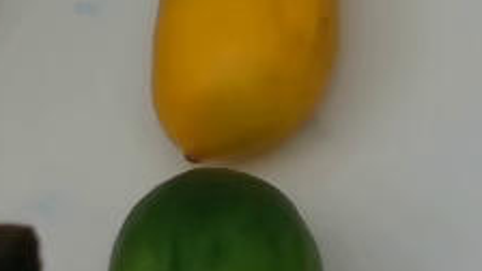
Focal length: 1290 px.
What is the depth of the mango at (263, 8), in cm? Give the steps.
Physical size ~ 5.8 cm
Edge pixels: (160, 6), (339, 10)
Apparent size = sqrt((339 - 160)**2 + (10 - 6)**2) = 179 px
Depth = focal length * physical size / apparent size = 1290 * 5.8 / 179 = 41.8 cm
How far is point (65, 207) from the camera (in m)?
0.41
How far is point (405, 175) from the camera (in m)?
0.42
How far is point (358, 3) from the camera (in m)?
0.47
